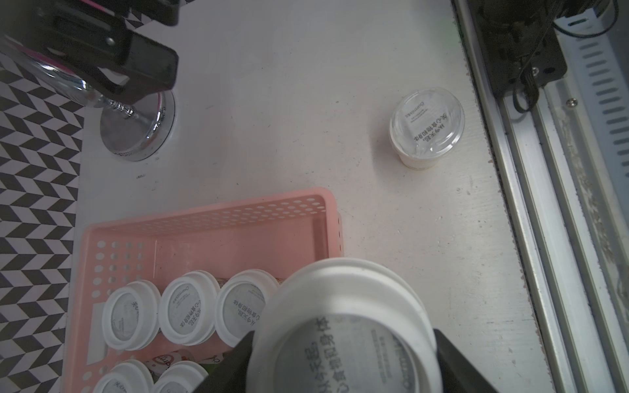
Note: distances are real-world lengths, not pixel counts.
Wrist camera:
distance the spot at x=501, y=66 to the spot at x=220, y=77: 41 cm
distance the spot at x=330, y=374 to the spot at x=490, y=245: 24 cm
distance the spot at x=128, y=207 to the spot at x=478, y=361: 56 cm
